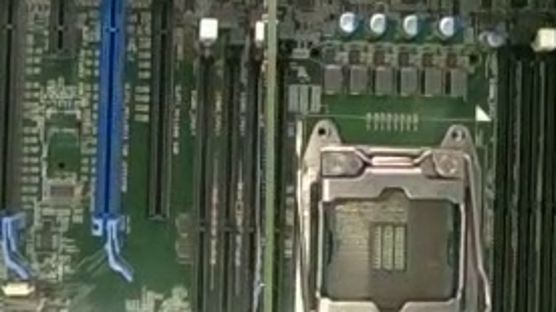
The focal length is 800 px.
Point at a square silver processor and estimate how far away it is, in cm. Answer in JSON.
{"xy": [391, 276], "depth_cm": 32.5}
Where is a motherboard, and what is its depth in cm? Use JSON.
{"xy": [162, 141], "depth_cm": 32.3}
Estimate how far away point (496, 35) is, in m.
0.33
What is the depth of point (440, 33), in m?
0.33
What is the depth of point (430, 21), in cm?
33.0
